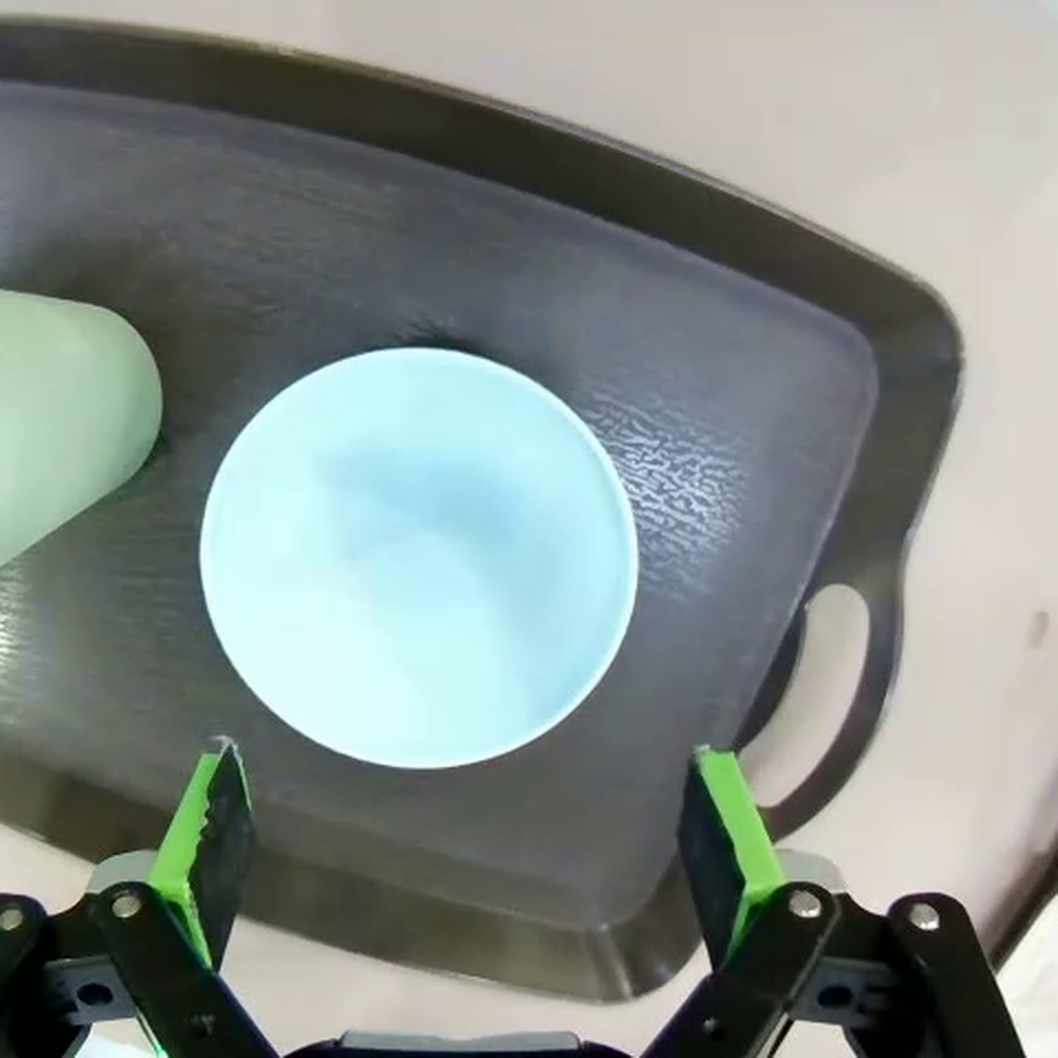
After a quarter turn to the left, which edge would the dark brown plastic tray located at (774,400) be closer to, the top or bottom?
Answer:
top
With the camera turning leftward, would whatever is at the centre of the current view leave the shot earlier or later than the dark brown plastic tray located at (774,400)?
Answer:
later
